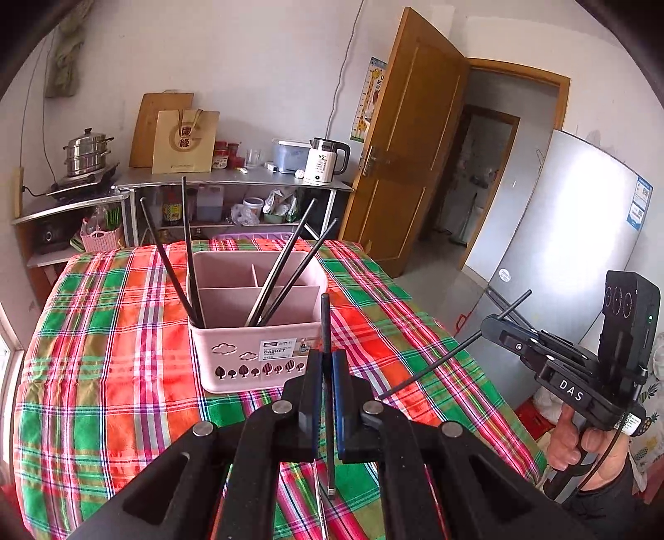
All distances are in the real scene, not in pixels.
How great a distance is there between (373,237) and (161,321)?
1.524 meters

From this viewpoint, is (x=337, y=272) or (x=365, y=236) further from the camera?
(x=365, y=236)

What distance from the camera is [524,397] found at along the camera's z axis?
32.22 inches

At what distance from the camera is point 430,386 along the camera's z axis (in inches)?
14.18

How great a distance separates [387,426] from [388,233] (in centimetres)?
178.6

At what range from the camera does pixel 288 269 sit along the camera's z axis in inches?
12.53

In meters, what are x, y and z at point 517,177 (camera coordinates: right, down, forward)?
(2.012, -1.206, 1.964)

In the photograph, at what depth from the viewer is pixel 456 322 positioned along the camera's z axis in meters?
1.896

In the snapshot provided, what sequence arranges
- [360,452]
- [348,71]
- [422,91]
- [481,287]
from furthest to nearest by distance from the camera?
[481,287] → [348,71] → [422,91] → [360,452]

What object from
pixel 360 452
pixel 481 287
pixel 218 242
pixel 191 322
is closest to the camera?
pixel 360 452

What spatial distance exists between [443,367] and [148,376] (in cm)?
45.3

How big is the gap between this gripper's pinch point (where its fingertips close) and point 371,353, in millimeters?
278

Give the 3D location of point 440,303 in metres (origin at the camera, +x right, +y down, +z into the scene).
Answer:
(0.974, 0.111, 2.071)

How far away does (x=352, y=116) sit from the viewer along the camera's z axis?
1482mm

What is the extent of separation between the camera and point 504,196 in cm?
216.2

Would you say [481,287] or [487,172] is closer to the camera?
[481,287]

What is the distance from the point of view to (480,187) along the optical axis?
10.716ft

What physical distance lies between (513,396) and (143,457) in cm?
127.9

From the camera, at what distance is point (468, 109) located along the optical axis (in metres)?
2.275

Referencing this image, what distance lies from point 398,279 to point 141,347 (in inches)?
82.77

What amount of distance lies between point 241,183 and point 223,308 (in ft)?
3.118

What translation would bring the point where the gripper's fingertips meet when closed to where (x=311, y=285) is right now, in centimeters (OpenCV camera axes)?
(-2.0, -4.0, 16.2)

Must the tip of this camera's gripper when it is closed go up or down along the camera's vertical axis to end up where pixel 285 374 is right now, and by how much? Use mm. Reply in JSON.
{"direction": "down", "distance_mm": 70}

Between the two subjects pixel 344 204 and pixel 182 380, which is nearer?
pixel 182 380

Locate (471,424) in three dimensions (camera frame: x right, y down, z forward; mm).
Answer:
(221, 207, 310)

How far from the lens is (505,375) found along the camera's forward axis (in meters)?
0.895

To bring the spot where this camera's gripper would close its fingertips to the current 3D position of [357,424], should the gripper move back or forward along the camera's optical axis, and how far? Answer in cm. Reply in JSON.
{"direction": "back", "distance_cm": 5.5}
